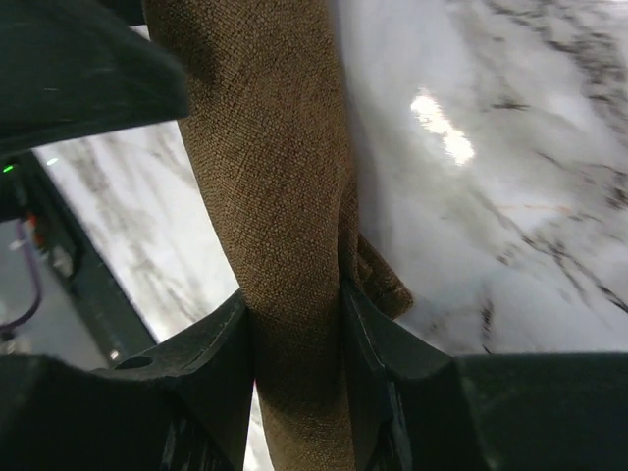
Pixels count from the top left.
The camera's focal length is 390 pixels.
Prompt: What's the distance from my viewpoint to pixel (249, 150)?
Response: 4.0 in

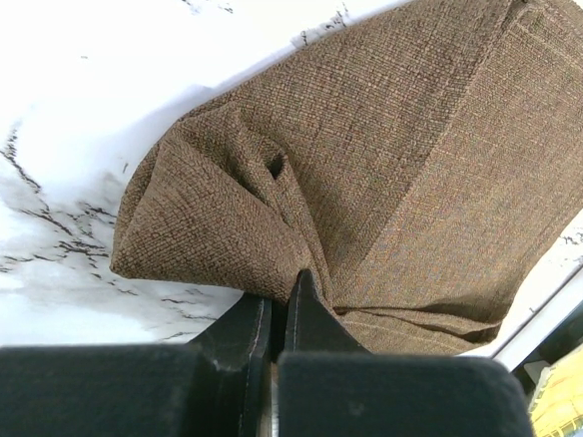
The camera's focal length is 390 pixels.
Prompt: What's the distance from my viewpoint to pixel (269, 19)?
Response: 4.4 in

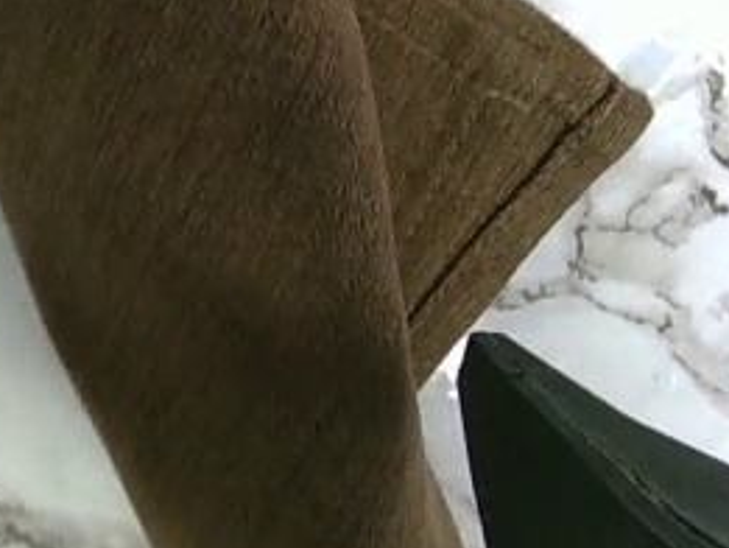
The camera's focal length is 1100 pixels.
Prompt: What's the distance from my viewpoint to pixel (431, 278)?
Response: 7.1 in

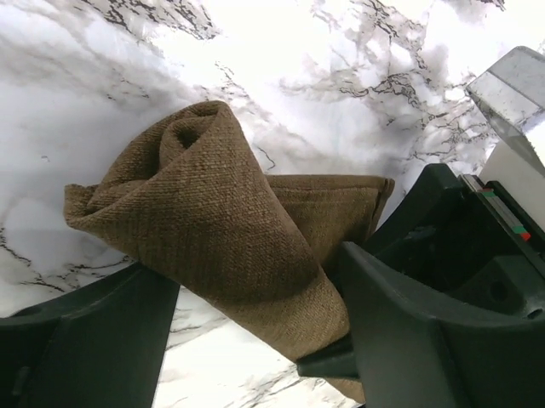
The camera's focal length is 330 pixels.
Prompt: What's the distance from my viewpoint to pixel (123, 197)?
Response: 3.9 in

